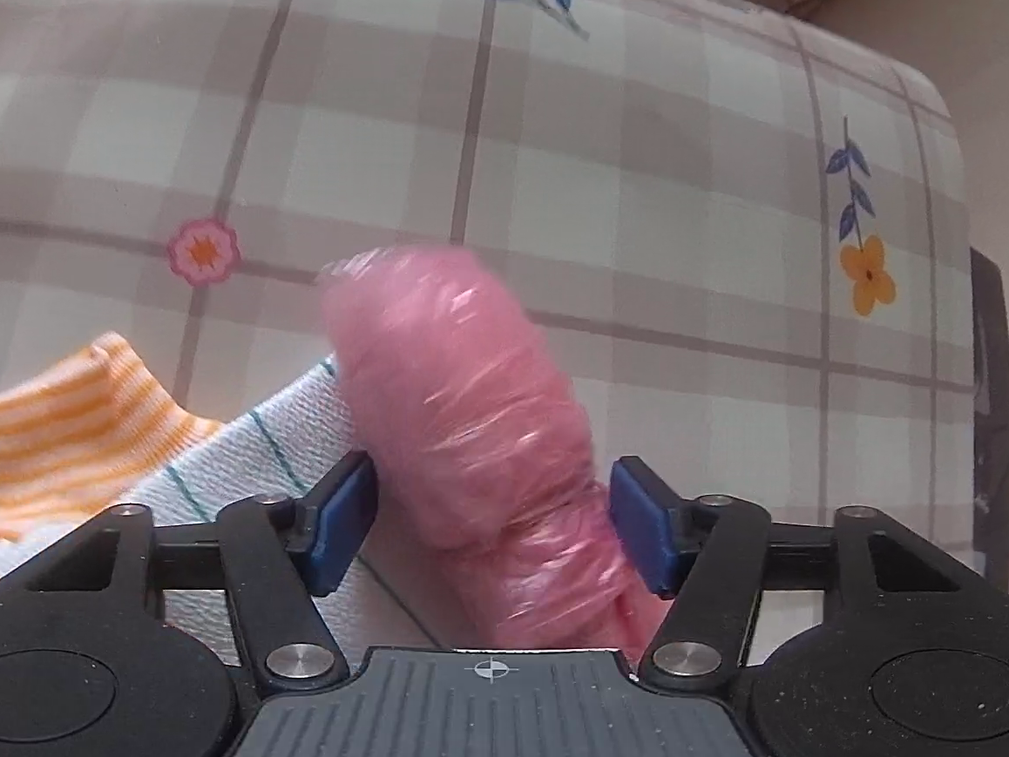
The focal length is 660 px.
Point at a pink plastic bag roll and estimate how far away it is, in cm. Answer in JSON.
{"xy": [465, 414], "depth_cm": 13.3}
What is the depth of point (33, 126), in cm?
17.7
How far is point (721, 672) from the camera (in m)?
0.061
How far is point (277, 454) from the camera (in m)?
0.151
